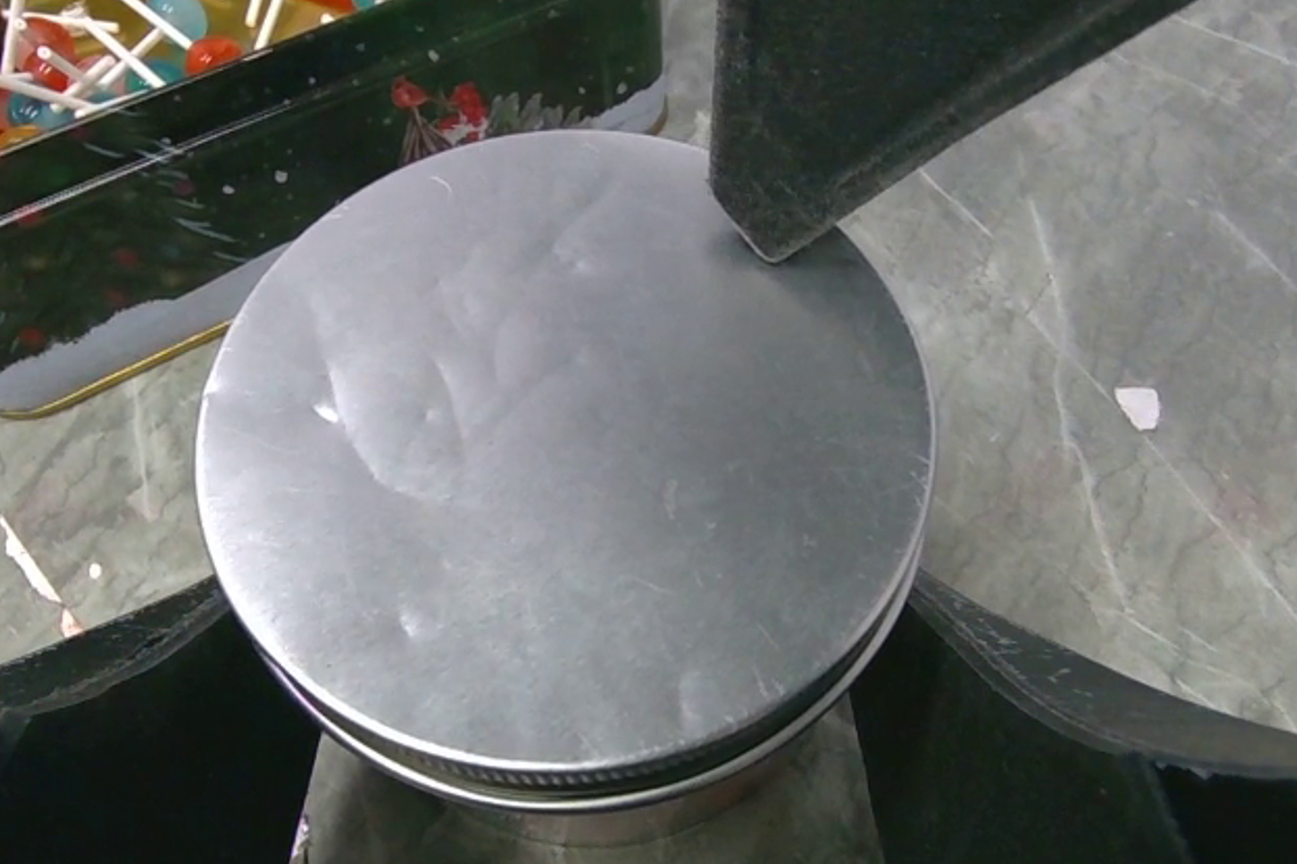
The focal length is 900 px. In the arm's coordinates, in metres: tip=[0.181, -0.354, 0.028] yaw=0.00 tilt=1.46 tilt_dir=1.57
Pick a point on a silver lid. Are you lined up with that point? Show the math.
Silver lid: at (565, 459)
Going straight down, the gripper lands at: (596, 550)
Error right in the image ≈ 0.000 m
Error up in the image ≈ -0.015 m, ignoring height (the point only appears above the landing spot because of the viewpoint)
Image right, in the arm's axes = (cos(yaw), sin(yaw)) = (cos(0.00), sin(0.00)) = (1.000, 0.000)
Image up, in the arm's axes = (-sin(yaw), cos(yaw)) = (0.000, 1.000)
Move = error right × image right + error up × image up = 0.000 × (1.000, 0.000) + (-0.015) × (0.000, 1.000) = (0.000, -0.015) m
Target = tip + move = (0.181, -0.354) + (0.000, -0.015) = (0.181, -0.369) m
Distance to move = √(0.000² + (-0.015)²) = 0.015 m
Lined up (within 0.02 m)? 0.015 < 0.02, so yes
